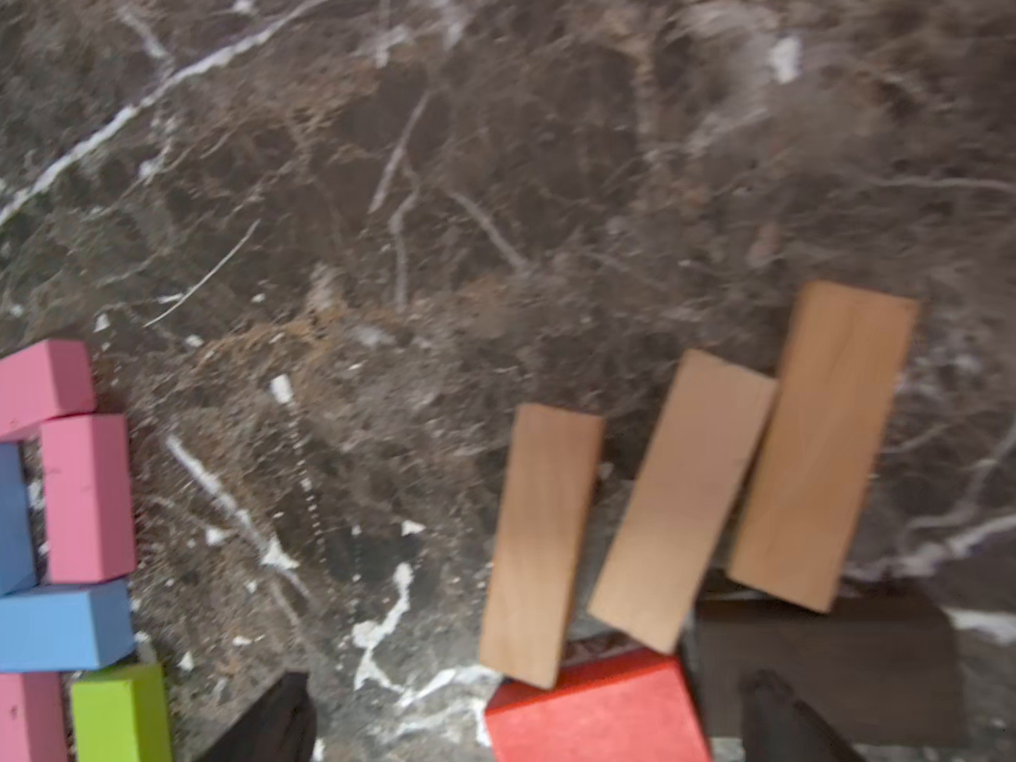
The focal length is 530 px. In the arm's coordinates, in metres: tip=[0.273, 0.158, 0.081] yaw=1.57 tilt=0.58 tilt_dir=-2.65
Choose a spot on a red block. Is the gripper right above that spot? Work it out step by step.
Red block: at (594, 737)
Where the gripper would land: (588, 605)
Gap right in the image ≈ 0.001 m
Gap up in the image ≈ -0.035 m
Image right, in the arm's axes = (cos(yaw), sin(yaw)) = (cos(1.57), sin(1.57)) = (0.001, 1.000)
Image up, in the arm's axes = (-sin(yaw), cos(yaw)) = (-1.000, 0.001)
Move = gap right × image right + gap up × image up = 0.001 × (0.001, 1.000) + (-0.035) × (-1.000, 0.001) = (0.035, 0.001) m
Goal = tip + move = (0.273, 0.158) + (0.035, 0.001) = (0.308, 0.159) m
Length of the move = √(0.035² + 0.001²) = 0.035 m
Lined up (within 0.02 m)? 0.035 ≥ 0.02, so no
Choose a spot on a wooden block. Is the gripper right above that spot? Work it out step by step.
Wooden block: at (541, 541)
Where the gripper would land: (588, 605)
Gap right in the image ≈ -0.014 m
Gap up in the image ≈ 0.016 m
Image right, in the arm's axes = (cos(yaw), sin(yaw)) = (cos(1.57), sin(1.57)) = (0.001, 1.000)
Image up, in the arm's axes = (-sin(yaw), cos(yaw)) = (-1.000, 0.001)
Move = gap right × image right + gap up × image up = -0.014 × (0.001, 1.000) + 0.016 × (-1.000, 0.001) = (-0.016, -0.014) m
Goal = tip + move = (0.273, 0.158) + (-0.016, -0.014) = (0.257, 0.144) m
Length of the move = √((-0.016)² + (-0.014)²) = 0.021 m
Lined up (within 0.02 m)? 0.021 ≥ 0.02, so no
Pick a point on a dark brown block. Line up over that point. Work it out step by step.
Dark brown block: at (859, 673)
Where the gripper would land: (588, 605)
Gap right in the image ≈ 0.067 m
Gap up in the image ≈ -0.010 m
Image right, in the arm's axes = (cos(yaw), sin(yaw)) = (cos(1.57), sin(1.57)) = (0.001, 1.000)
Image up, in the arm's axes = (-sin(yaw), cos(yaw)) = (-1.000, 0.001)
Move = gap right × image right + gap up × image up = 0.067 × (0.001, 1.000) + (-0.010) × (-1.000, 0.001) = (0.010, 0.067) m
Goal = tip + move = (0.273, 0.158) + (0.010, 0.067) = (0.283, 0.225) m
Length of the move = √(0.010² + 0.067²) = 0.068 m
Lined up before the move (within 0.02 m)? 0.068 ≥ 0.02, so no
